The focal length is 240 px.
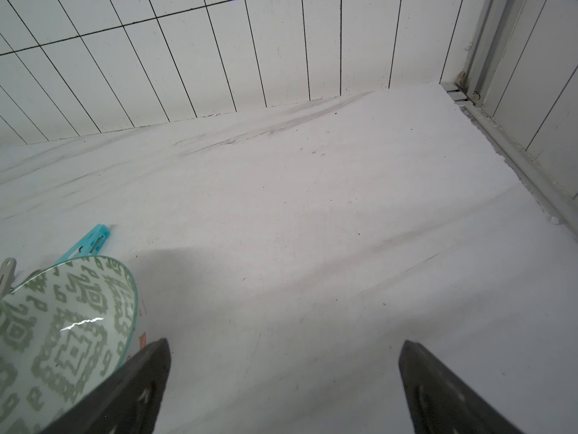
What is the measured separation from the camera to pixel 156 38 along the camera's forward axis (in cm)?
37.6

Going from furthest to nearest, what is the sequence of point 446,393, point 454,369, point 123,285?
point 123,285 → point 454,369 → point 446,393

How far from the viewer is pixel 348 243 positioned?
210 millimetres

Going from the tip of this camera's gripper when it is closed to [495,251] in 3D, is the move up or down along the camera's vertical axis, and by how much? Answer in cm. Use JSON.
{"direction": "up", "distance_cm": 2.6}

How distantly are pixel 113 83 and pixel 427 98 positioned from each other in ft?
1.717

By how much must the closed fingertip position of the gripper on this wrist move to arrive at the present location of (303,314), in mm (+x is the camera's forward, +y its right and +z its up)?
(81, 11, -15)

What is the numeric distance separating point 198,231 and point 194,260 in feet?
0.110

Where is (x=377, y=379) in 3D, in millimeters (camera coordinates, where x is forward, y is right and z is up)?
(145, 52, -90)

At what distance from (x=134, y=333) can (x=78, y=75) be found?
20.14 inches

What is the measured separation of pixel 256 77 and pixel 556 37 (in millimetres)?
366

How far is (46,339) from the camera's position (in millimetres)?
170

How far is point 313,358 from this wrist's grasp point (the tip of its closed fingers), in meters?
0.072

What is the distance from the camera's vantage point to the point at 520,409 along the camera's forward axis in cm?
12.8

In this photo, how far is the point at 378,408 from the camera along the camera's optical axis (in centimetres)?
13.6

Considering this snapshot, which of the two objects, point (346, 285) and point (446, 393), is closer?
point (446, 393)

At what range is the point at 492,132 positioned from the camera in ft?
1.018

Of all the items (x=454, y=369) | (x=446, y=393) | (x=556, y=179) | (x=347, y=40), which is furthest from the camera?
(x=347, y=40)

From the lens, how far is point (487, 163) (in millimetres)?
249

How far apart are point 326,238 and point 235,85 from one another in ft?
1.046

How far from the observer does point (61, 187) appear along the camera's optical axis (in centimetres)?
35.4

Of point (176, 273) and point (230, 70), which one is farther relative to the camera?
point (230, 70)

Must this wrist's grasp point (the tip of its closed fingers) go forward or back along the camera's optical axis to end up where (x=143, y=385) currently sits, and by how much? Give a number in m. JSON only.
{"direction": "back", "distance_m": 0.019}

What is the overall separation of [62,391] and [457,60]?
1.857 ft

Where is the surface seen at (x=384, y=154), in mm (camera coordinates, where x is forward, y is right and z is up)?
(281, 110, 66)

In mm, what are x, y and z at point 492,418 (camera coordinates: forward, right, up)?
(63, 52, -48)

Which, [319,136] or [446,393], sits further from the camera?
[319,136]

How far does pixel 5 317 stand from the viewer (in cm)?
15.6
